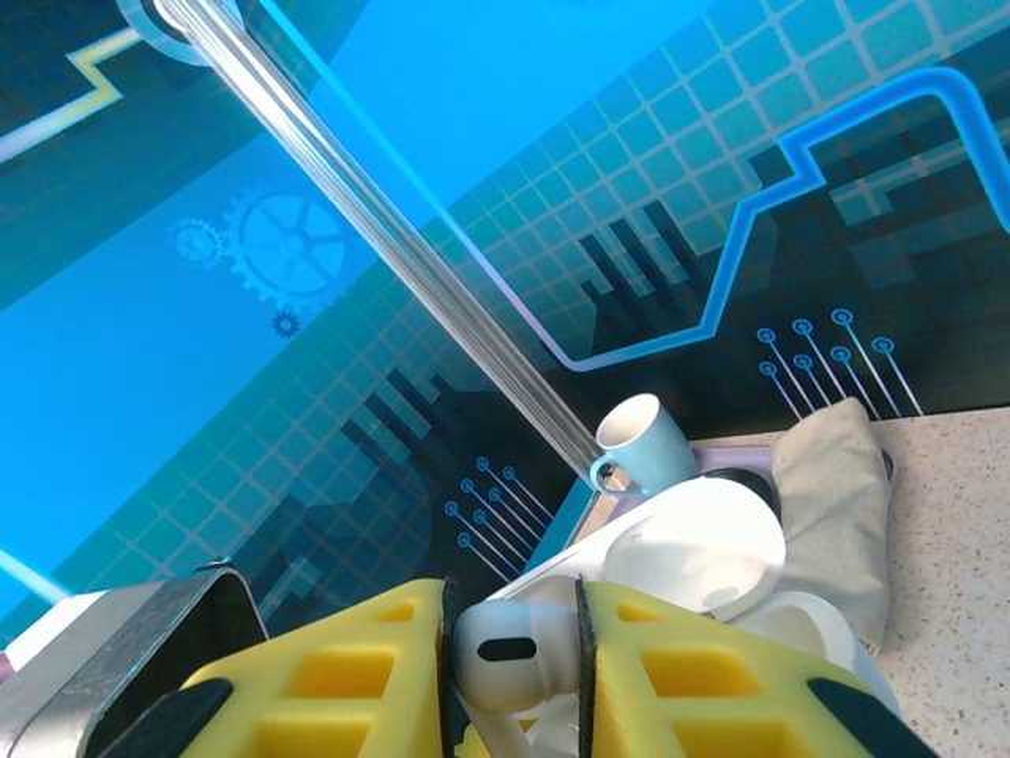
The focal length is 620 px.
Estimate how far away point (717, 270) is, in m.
0.583
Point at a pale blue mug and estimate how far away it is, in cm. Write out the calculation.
Position in the image: (639, 438)
Edges: (591, 468), (680, 429)
Size in pixels = √((680 - 591)² + (468 - 429)²) = 97 px
Actual size ≈ 10.8 cm
Depth = focal length · actual size / size in pixels = 620 · 10.8 / 97 = 69.0 cm
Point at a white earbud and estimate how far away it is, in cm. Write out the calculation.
Position in the image: (513, 648)
Edges: (516, 600), (516, 712)
Size in pixels = 712 - 600 = 112 px
Actual size ≈ 1.4 cm
Depth = focal length · actual size / size in pixels = 620 · 1.4 / 112 = 7.8 cm
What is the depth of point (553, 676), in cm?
7.7
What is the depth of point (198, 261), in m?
0.648
